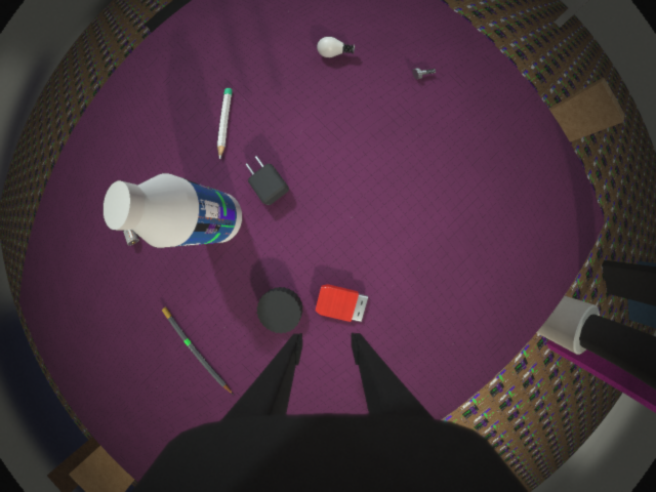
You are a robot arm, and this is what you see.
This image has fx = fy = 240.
Q1. What's the distance from my viewpoint to the cap near (280, 310)?
A1. Around 24.1 centimetres

Q2. What's the distance from my viewpoint to the bottle near (172, 211)?
A2. Around 14.0 centimetres

Q3. What's the distance from my viewpoint to point (490, 140)?
A3. Around 23.8 centimetres

